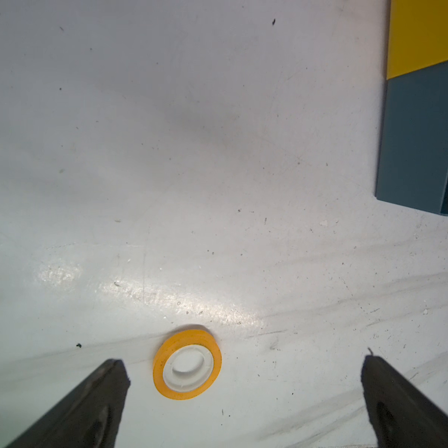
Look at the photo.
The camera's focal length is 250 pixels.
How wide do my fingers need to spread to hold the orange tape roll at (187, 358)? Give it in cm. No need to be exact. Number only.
5

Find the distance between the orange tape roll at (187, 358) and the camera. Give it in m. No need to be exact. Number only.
0.21

